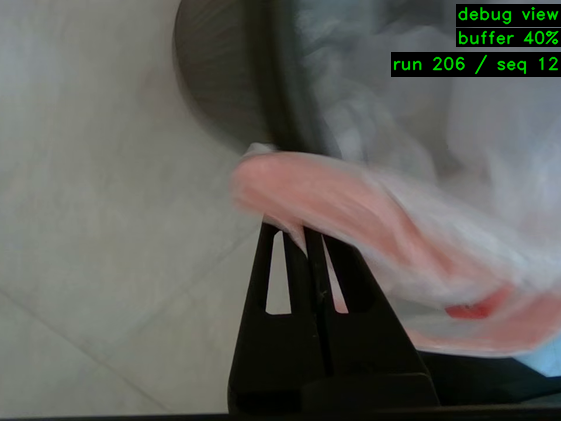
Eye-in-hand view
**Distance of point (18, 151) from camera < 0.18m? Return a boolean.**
False

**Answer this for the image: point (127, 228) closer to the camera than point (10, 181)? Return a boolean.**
False

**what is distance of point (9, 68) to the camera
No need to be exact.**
0.29m

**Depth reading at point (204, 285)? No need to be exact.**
0.43m

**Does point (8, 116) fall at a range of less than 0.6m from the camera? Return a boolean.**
True

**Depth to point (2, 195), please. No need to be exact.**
0.31m

